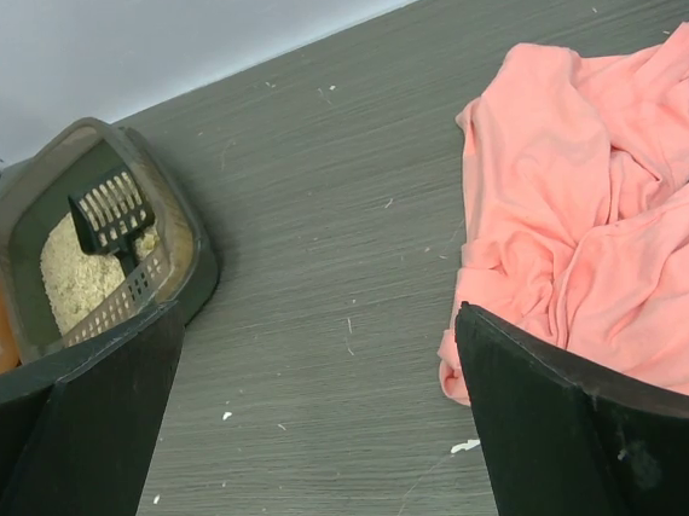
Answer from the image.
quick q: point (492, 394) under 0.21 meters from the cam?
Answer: Yes.
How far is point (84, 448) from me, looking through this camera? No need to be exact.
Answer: The depth is 0.09 meters.
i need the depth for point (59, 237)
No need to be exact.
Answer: Roughly 0.67 meters.
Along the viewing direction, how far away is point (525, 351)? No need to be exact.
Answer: Estimated at 0.10 meters.
